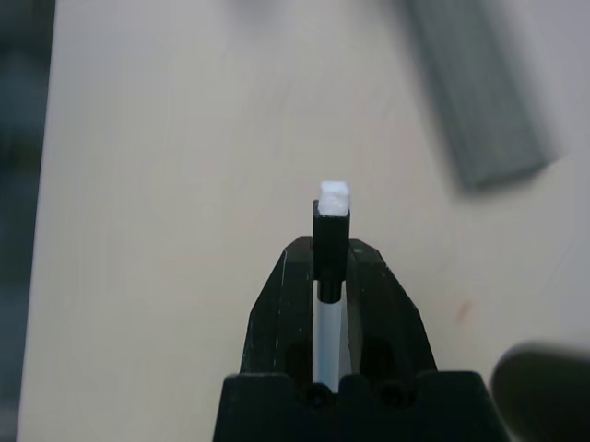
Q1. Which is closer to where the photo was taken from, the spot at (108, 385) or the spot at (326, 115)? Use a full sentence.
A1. Checking the spot at (108, 385) against the spot at (326, 115), the one with less depth is the spot at (108, 385).

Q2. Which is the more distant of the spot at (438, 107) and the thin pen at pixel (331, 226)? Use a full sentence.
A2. Seen from the camera, of the spot at (438, 107) and the thin pen at pixel (331, 226) the further one is the spot at (438, 107).

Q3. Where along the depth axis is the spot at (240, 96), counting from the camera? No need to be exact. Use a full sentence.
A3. Measured from the camera, the spot at (240, 96) is 214 mm away.

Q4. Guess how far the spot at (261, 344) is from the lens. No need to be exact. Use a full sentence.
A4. From the viewpoint of this photo, the spot at (261, 344) is 82 mm away.

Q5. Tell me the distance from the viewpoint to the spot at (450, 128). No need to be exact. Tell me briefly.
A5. The depth of the spot at (450, 128) is 221 mm.

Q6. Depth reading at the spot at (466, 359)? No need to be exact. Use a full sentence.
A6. From where the picture was taken, the spot at (466, 359) is about 207 mm away.

